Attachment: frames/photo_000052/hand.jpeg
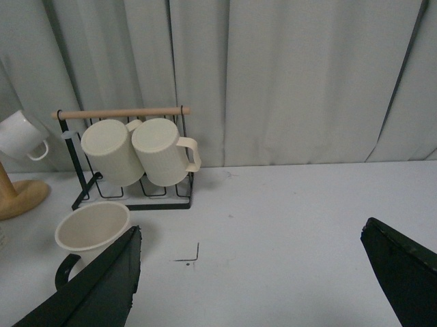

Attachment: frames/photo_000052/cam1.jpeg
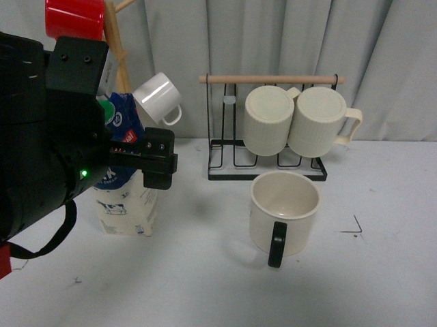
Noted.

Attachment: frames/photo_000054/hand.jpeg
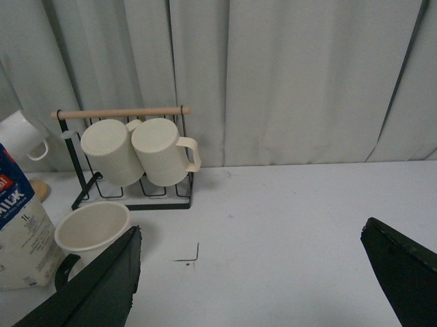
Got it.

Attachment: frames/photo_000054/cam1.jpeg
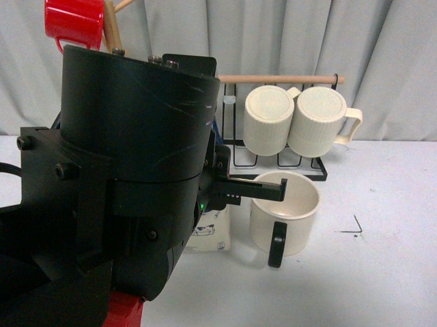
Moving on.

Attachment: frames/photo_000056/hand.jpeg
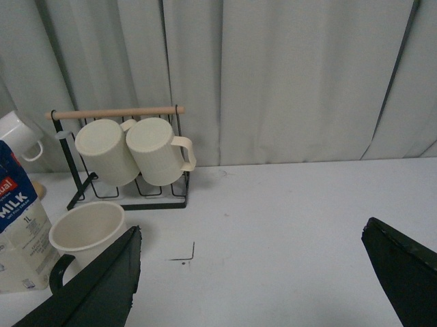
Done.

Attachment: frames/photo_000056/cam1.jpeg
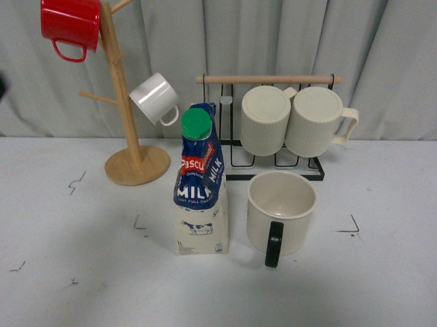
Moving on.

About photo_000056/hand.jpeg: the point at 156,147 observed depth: 418 millimeters
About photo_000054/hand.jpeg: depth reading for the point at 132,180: 482 millimeters
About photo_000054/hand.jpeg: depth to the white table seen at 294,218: 492 millimeters
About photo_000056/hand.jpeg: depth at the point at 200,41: 474 millimeters
